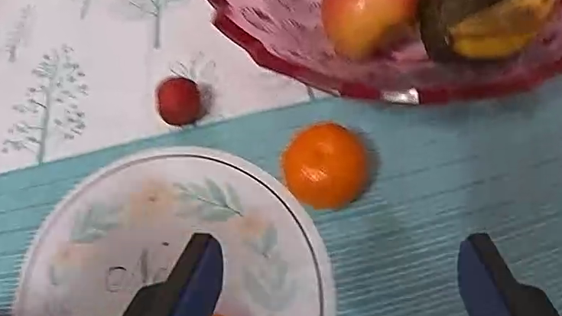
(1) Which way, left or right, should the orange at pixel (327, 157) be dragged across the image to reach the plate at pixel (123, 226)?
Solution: left
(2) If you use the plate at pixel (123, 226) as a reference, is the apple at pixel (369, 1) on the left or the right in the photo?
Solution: right
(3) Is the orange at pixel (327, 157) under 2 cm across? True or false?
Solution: false
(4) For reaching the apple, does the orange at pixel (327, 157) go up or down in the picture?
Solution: up
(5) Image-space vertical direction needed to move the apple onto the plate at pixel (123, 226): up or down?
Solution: down
